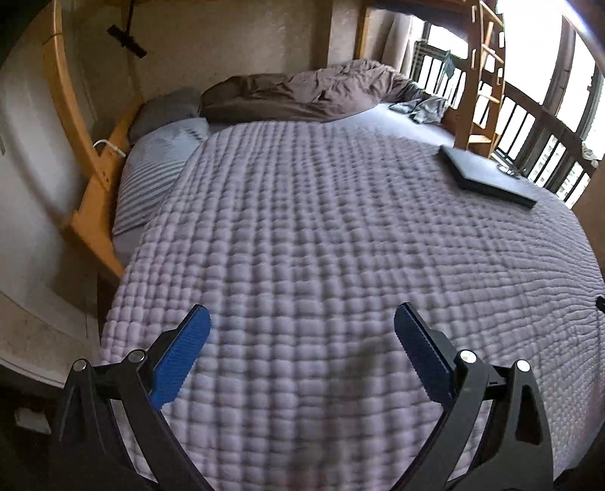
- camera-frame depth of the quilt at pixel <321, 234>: 11.5 centimeters
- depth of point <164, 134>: 75.9 centimeters
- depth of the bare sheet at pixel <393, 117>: 121.0 centimeters
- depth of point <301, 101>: 110.7 centimeters
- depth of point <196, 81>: 135.1 centimeters
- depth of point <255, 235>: 11.4 centimeters
